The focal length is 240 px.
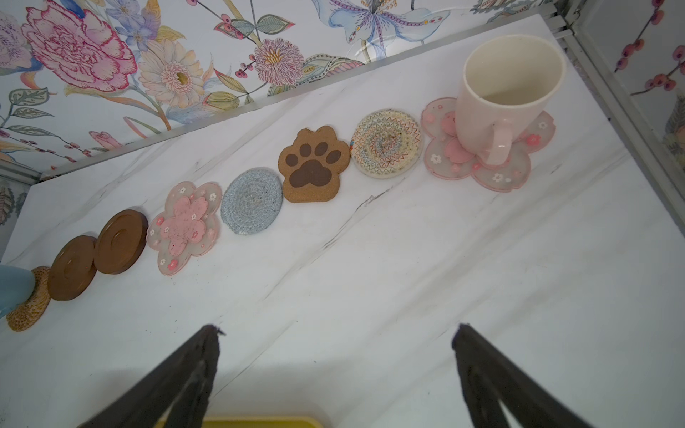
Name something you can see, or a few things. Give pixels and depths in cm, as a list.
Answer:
- pink-handled mug [507,93]: 27.3 cm
- pink flower coaster [492,174]: 29.4 cm

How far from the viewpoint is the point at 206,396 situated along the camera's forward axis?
86 mm

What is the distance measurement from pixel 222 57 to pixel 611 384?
2.031ft

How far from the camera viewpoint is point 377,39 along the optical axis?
41.7cm

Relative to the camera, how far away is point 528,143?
29.3 cm

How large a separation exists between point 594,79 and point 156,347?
27.47 inches

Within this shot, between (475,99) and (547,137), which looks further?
(547,137)

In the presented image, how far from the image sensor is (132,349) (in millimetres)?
358

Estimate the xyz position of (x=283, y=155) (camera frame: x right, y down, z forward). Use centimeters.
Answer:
(-8.3, -7.2, 39.2)

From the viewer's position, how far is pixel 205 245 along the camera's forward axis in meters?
0.38

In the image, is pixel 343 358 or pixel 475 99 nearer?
pixel 475 99

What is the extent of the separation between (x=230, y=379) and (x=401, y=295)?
0.784 feet

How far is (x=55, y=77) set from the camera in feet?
1.37

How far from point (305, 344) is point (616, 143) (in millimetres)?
419

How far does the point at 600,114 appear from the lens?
283 mm

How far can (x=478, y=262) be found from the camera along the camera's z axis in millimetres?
269

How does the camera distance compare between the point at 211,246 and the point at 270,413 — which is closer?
the point at 270,413

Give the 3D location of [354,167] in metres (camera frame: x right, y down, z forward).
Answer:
(0.031, -0.048, 0.353)
